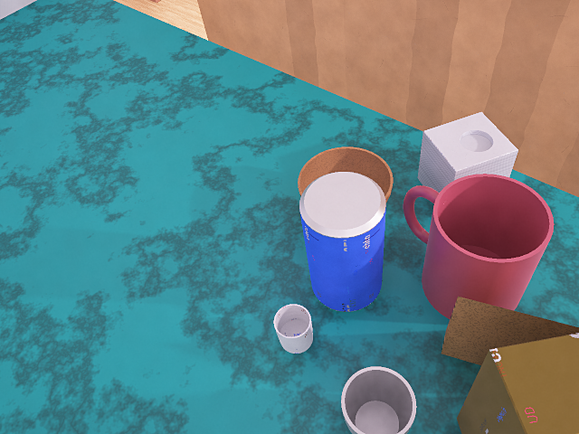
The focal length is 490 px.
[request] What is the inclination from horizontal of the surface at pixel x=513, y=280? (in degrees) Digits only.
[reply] 90
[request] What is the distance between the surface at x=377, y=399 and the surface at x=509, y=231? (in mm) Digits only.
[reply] 184
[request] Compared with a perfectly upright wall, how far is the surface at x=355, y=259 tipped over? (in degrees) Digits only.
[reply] 0
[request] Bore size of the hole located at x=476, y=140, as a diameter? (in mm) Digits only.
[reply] 31
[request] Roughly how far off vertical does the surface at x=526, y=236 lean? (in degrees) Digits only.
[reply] 0
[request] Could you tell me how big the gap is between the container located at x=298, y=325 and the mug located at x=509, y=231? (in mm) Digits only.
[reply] 108
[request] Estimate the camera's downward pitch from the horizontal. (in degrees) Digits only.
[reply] 51
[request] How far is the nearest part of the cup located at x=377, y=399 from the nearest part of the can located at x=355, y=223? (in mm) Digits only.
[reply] 71
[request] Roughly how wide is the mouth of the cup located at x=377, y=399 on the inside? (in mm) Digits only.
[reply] 47
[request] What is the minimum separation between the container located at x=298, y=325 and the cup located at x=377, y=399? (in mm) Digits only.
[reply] 57
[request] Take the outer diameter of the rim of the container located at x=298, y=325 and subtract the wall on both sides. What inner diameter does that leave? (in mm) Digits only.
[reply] 29
